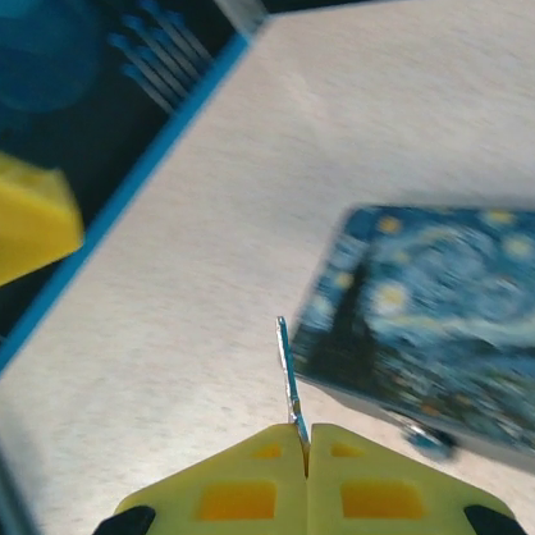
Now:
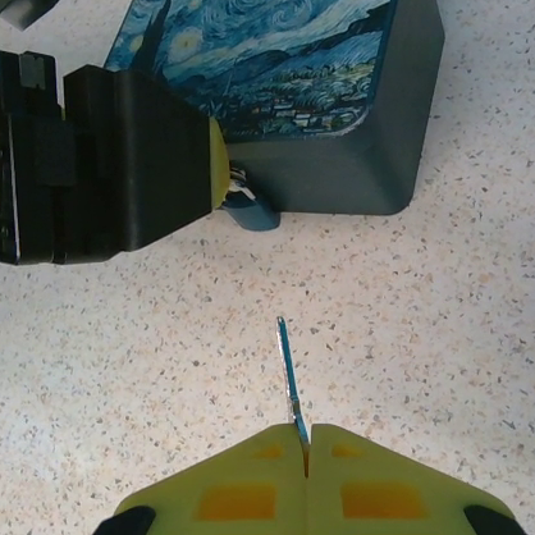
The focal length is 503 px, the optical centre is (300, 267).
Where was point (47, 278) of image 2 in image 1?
[244, 417]
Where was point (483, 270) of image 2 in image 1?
out of view
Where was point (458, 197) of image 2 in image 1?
out of view
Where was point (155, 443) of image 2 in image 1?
out of view
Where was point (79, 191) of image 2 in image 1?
hidden
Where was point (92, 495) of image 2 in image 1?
out of view
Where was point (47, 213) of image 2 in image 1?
hidden
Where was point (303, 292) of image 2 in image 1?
hidden
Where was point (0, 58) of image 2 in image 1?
moved
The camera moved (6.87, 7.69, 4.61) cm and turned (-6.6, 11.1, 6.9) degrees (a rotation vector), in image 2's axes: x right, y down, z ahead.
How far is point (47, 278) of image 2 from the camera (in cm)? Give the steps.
Same point in image 1: (244, 417)
Lens distortion: small
Corrected for the turn = (244, 417) rotated by (6.6, -11.1, -6.9) degrees = (161, 372)
Shift in x = 161 - 47 = 114 px
Pixels from centre = 161 - 300 = -139 px
Depth = (focal length * move right - pixels from centre * move ahead) / shift = (503 * 6.87 - (-139) * 4.61) / 114 = (3455.61 - (-640.79)) / 114 = 4096.4 / 114 = 35.9 cm
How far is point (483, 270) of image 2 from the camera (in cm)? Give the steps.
Same point in image 1: out of view, so can't triangulate
Estimated depth ≈ 22.5 cm
